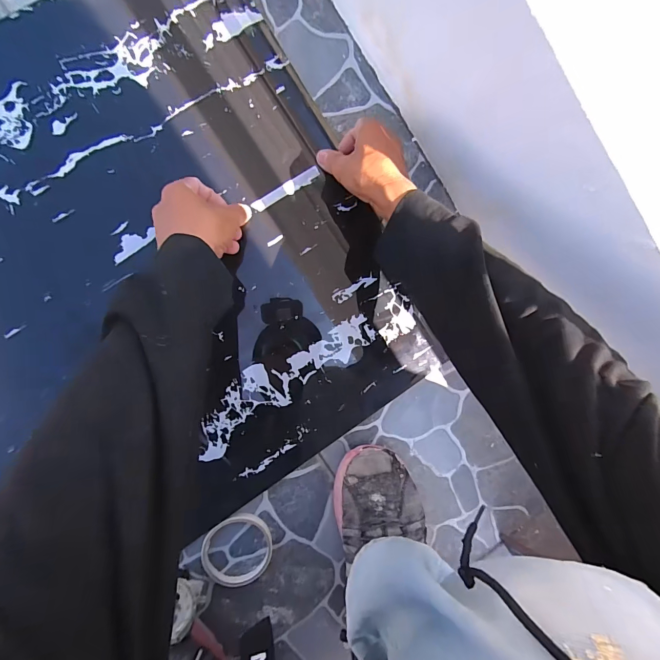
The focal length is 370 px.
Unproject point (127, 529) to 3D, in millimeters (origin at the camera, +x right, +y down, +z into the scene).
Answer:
(-110, 108, 200)

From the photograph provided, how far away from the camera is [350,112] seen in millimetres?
460

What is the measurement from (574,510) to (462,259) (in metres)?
0.20

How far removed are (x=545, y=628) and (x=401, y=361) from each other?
1.133 feet

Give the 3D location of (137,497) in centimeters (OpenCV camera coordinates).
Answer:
(-10.9, 9.5, 20.9)

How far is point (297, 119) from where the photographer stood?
449 millimetres

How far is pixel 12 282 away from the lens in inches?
15.92

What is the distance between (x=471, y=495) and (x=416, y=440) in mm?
113

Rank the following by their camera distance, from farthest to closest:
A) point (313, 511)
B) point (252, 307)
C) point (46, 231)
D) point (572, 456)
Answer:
1. point (252, 307)
2. point (313, 511)
3. point (46, 231)
4. point (572, 456)

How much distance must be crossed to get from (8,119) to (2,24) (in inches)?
3.89

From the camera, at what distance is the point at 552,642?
133mm

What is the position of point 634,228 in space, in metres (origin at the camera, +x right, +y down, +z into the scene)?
(0.248, -0.082, 0.300)

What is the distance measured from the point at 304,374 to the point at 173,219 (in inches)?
8.93

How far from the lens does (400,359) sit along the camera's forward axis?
0.48 meters

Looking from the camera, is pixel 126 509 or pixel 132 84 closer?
pixel 126 509

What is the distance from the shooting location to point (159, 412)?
0.780ft

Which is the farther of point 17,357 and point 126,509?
point 17,357

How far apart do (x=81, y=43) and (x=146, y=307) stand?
1.178 ft

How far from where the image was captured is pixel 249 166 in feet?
1.44

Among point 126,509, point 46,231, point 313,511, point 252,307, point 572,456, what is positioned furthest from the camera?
point 252,307

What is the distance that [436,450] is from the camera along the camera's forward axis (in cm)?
50.3

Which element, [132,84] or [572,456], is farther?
[132,84]

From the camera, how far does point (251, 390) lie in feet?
1.48
